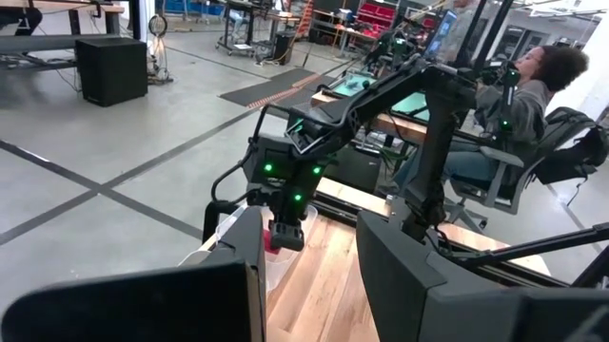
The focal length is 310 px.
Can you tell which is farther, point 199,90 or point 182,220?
point 199,90

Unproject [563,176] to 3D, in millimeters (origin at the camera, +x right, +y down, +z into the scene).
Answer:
(1604, 16, 1901)

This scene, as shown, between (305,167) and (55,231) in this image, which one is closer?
(305,167)

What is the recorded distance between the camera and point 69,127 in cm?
257.3

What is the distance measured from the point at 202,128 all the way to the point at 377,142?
1.71 metres

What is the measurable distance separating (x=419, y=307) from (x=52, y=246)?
2.02m

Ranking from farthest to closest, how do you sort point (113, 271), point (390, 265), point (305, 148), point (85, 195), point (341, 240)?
point (85, 195) > point (113, 271) > point (341, 240) > point (305, 148) > point (390, 265)

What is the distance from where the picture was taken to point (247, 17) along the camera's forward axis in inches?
211.39

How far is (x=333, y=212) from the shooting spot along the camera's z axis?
30.96 inches

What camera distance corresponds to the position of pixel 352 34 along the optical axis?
16.151ft

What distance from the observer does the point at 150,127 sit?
2867 millimetres

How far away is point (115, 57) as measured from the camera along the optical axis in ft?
9.70

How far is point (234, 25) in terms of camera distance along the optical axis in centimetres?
551.9

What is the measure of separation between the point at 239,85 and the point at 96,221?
3.17m

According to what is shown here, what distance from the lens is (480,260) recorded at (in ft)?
2.27

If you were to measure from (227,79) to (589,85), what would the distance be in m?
4.67

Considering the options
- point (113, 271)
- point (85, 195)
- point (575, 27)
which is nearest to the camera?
point (113, 271)

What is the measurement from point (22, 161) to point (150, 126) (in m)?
1.00

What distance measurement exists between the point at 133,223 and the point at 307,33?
4597 mm

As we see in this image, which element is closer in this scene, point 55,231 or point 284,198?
point 284,198

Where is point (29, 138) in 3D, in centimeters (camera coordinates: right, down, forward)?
(-210.5, -27.0, 231.2)

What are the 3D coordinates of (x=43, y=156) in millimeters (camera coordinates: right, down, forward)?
(-1865, -124, 2160)

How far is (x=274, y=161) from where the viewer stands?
1.614 feet
